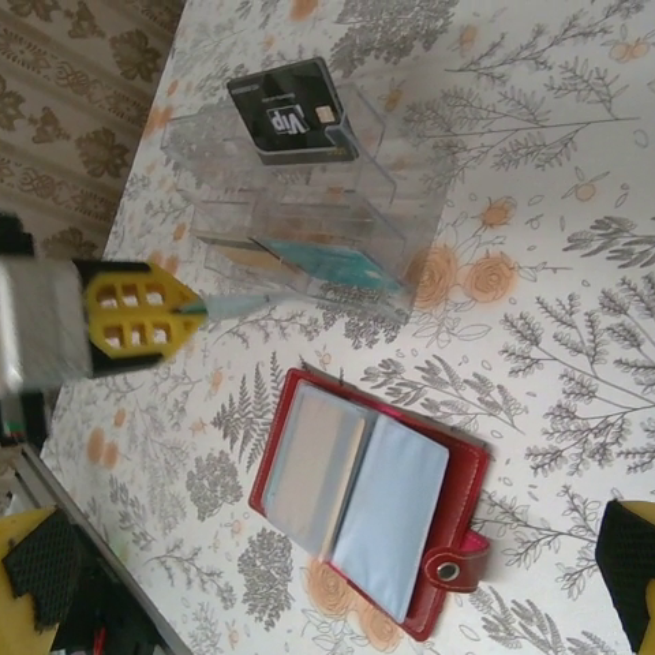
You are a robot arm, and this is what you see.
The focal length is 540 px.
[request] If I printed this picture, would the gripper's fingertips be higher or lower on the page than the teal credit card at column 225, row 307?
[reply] Lower.
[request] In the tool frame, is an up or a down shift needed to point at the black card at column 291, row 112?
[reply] Up.
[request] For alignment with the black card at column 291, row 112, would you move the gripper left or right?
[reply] Left.
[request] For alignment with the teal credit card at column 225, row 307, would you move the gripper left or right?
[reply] Left.
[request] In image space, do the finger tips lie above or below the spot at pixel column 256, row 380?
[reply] Below.
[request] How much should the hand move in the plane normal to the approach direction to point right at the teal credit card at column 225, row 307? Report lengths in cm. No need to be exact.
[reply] Left by 6 centimeters; down by 5 centimeters.
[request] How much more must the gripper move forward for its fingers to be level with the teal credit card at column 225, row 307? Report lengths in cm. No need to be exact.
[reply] 22 centimeters.
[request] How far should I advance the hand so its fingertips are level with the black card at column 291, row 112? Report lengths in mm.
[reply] 252 millimeters.
